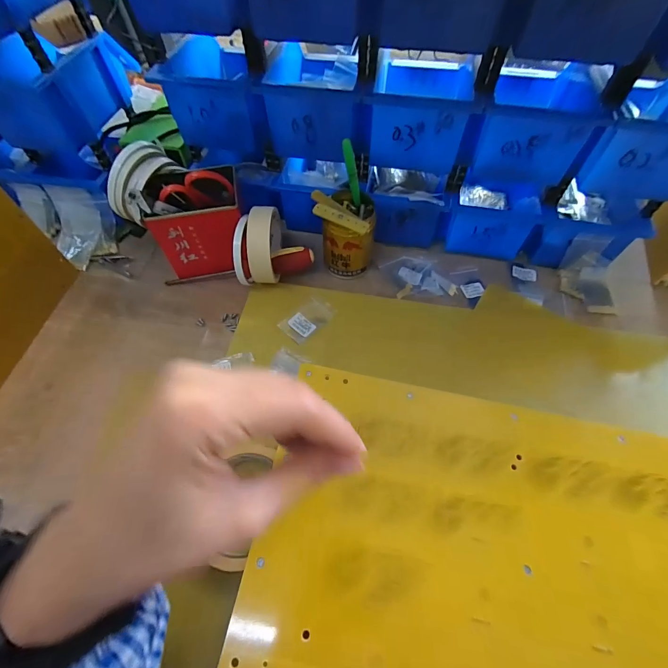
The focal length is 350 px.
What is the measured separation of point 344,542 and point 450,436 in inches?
4.71

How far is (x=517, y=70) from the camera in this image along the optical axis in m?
0.420

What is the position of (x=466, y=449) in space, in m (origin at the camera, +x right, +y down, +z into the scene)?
(0.111, 0.097, 0.289)

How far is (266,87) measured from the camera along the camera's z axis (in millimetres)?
349

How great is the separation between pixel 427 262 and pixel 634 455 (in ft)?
0.966

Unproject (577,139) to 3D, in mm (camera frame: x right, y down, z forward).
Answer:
(233, -186, 331)

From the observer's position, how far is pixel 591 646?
0.230 meters

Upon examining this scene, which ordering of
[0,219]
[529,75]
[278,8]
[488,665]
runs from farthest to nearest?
[529,75] → [0,219] → [278,8] → [488,665]

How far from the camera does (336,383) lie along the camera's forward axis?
1.045 ft

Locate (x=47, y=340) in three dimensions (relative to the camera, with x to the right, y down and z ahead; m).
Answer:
(-0.337, 0.008, 0.408)

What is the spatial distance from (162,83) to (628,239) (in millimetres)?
555

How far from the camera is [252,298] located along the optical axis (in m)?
0.432

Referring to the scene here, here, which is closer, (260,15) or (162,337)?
(260,15)

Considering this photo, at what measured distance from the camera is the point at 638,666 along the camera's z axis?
0.740 feet

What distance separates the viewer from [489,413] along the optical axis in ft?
1.017

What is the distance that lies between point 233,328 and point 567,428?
0.355 metres

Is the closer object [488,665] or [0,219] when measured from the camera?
[488,665]

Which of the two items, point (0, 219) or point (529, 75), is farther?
point (529, 75)

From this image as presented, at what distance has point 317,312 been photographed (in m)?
0.419

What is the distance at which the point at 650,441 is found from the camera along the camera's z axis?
0.300 m

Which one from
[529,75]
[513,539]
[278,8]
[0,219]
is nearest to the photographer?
[513,539]

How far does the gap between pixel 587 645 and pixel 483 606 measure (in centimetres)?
6.9

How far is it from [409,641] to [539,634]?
0.088 metres
